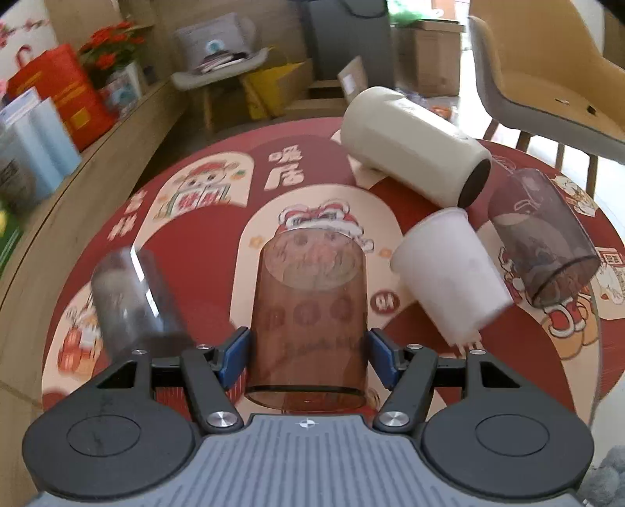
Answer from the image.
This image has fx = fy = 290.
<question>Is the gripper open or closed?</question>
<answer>Open, around a cup</answer>
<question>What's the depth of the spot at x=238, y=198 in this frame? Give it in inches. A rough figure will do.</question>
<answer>13 inches</answer>
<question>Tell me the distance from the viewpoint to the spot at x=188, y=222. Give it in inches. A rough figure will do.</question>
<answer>12 inches</answer>
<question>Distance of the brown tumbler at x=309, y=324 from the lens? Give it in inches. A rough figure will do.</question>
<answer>5 inches</answer>
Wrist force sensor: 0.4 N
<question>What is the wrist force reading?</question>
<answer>0.4 N</answer>
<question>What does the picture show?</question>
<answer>A robot gripper is positioned around a clear brown cup standing on a round red patterned mat, with other cups nearby.</answer>
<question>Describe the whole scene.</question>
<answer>A two-fingered gripper reaches over a round red and cream mat printed with cartoon figures, with a see-through brown cup between its fingers. Two more see-through cups, a white cup and a larger white cylinder with a dark end are also on the mat. Chairs, cardboard boxes, a red bag and red flowers are in the background.</answer>
